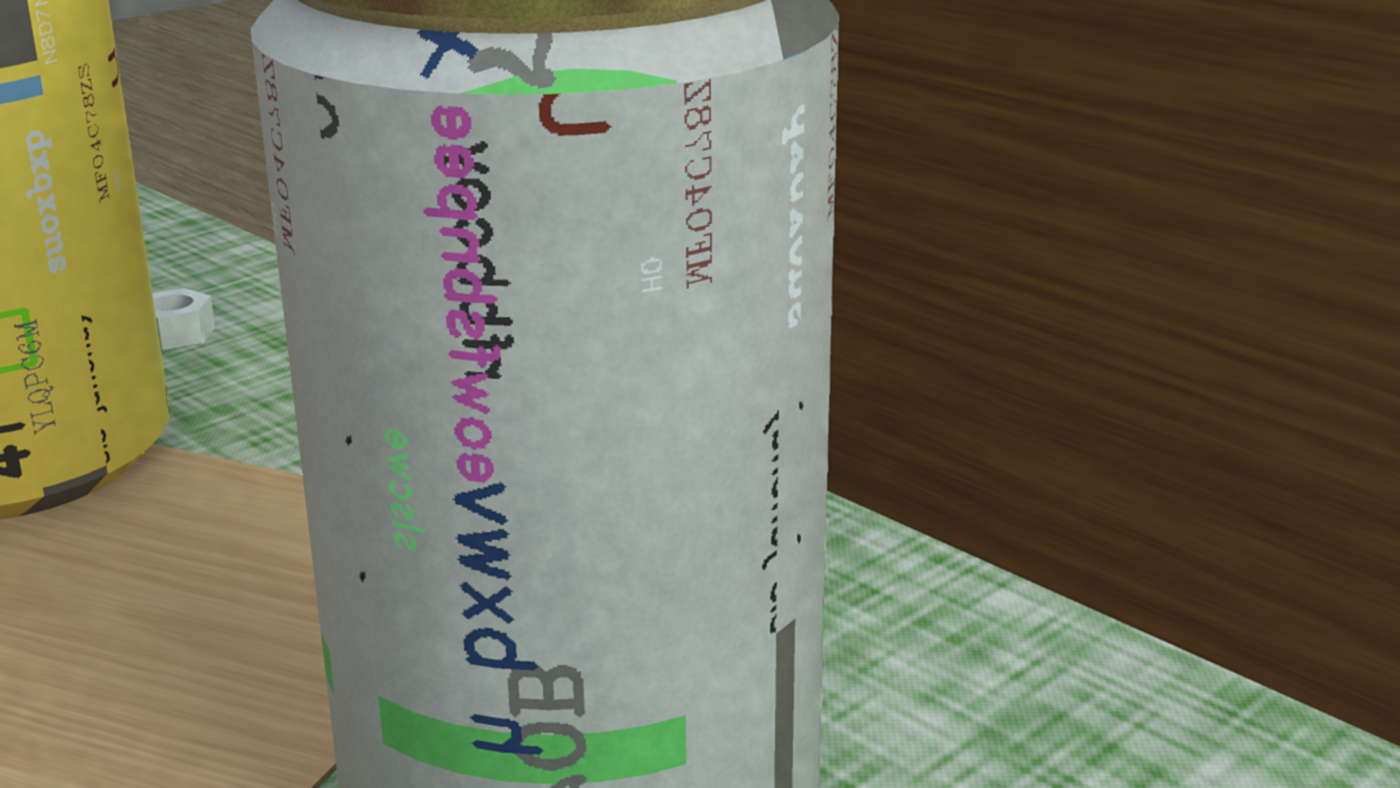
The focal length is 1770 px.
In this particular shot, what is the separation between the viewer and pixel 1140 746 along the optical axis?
272 mm

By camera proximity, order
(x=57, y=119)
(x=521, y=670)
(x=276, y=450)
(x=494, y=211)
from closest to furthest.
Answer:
(x=494, y=211) < (x=521, y=670) < (x=57, y=119) < (x=276, y=450)

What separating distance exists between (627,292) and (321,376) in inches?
1.58

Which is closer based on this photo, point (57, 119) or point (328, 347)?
point (328, 347)

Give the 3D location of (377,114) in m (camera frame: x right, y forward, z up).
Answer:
(-0.033, 0.182, 0.029)

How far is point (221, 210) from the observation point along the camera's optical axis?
2.581 metres

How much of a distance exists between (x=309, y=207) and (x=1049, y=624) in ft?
0.531

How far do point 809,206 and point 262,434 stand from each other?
203 millimetres

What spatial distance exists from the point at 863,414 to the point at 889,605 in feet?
1.385

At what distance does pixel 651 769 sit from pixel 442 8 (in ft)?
0.309

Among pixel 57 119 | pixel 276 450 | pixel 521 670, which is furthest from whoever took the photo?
pixel 276 450

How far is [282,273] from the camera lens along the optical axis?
0.680 ft

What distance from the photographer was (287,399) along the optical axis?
388mm

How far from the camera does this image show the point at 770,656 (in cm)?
22.0

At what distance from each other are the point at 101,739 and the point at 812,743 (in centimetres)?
11.3

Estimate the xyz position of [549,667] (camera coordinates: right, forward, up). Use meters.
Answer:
(-0.018, 0.206, -0.032)

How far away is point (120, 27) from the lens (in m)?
3.615

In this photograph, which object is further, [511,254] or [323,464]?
[323,464]

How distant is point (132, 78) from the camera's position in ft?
10.672

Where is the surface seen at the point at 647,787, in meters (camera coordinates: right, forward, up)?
(-0.006, 0.216, -0.048)

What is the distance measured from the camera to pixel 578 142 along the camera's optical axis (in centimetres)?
18.0

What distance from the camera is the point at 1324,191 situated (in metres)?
0.551
